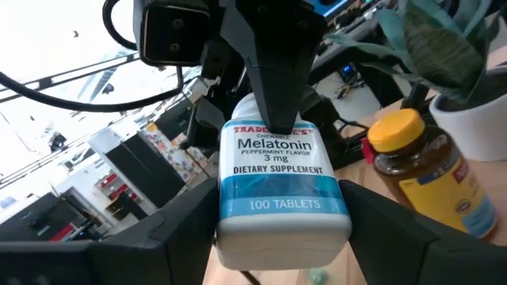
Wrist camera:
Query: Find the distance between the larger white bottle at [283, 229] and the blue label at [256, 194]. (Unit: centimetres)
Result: About 1.6 cm
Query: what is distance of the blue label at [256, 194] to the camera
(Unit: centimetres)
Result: About 9.2 cm
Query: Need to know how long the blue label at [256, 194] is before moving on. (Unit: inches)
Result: About 1.8 in
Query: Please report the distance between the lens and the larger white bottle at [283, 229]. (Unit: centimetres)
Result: About 8.5 cm
